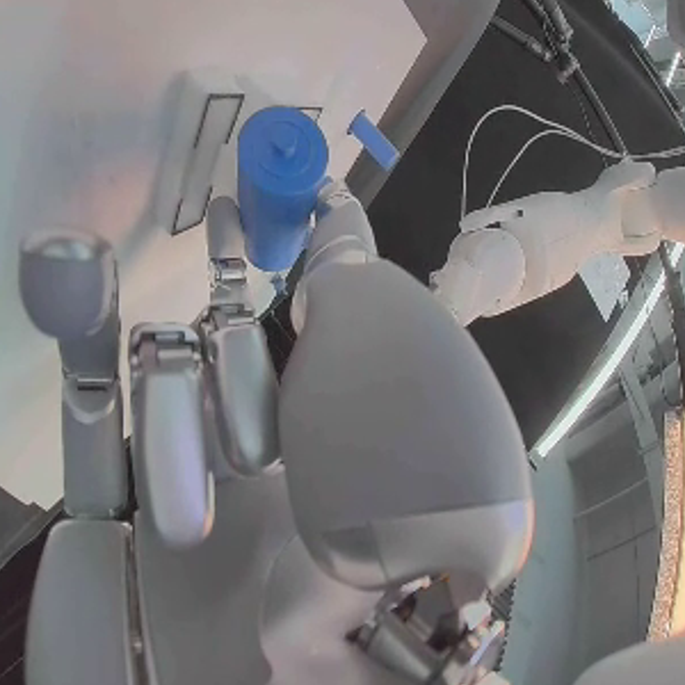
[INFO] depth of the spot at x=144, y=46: 5.4 centimeters
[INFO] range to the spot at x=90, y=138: 5.7 centimeters
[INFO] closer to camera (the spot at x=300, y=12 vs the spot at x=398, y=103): the spot at x=300, y=12
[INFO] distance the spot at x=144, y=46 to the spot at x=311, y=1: 7.4 centimeters
